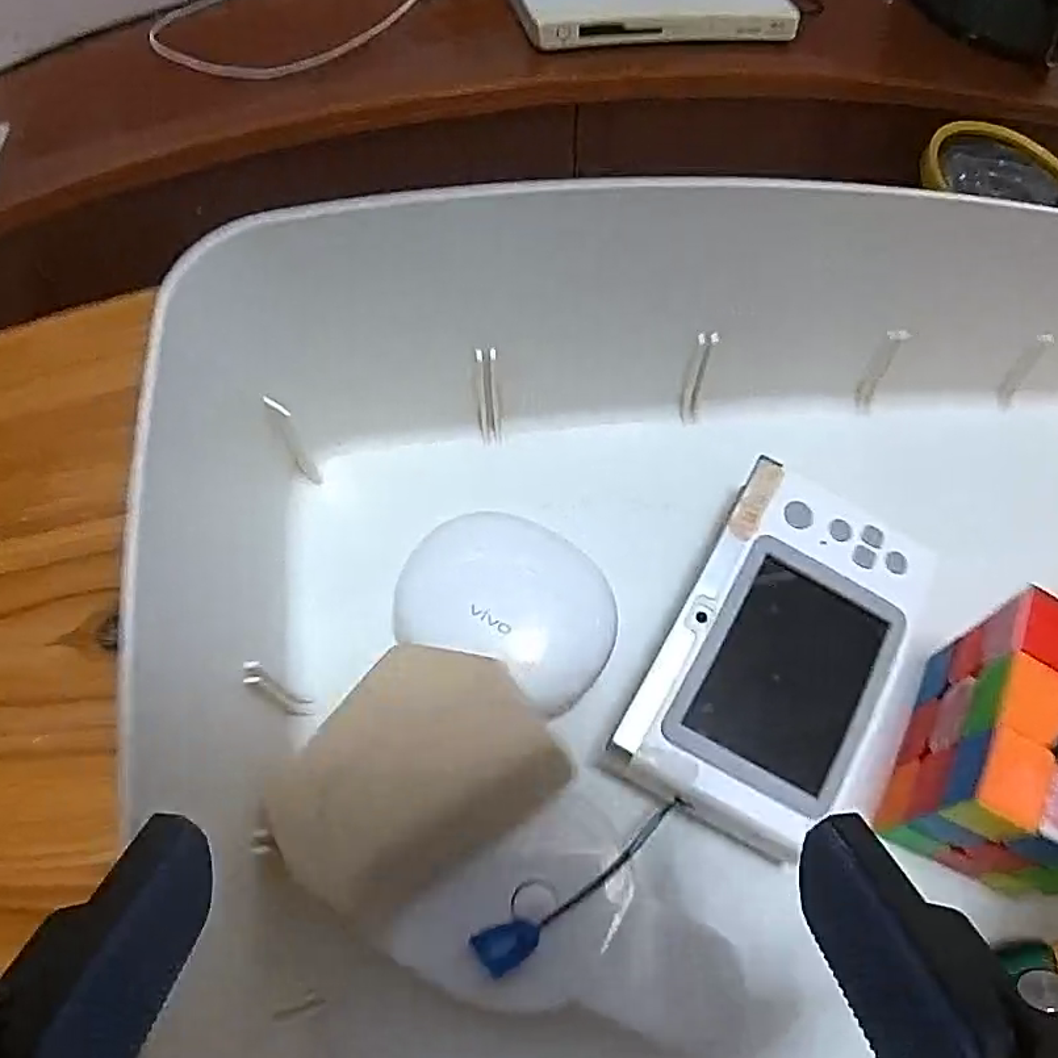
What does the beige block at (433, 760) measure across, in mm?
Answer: Approximately 41 mm.
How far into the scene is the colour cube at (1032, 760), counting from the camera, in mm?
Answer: 138 mm from the camera.
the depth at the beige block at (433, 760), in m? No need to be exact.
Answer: It's about 0.16 m away.
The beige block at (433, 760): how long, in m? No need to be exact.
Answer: About 0.06 m.
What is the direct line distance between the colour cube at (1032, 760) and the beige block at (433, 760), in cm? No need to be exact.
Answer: approx 12 cm
